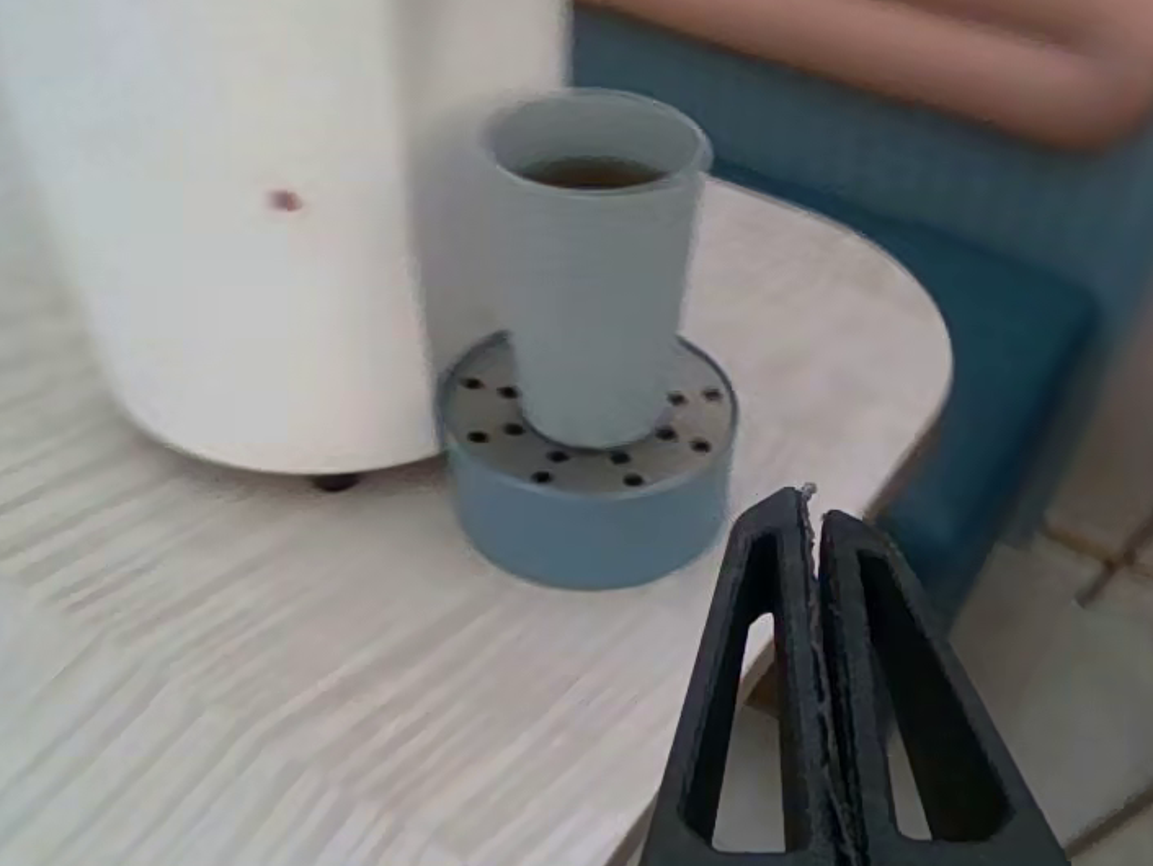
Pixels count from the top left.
Prompt: Jaw opening for the cup at (600,157)?
Response: 6.8 centimeters

Prompt: How long is the cup at (600,157), as best you can tell?
Response: 12.7 centimeters

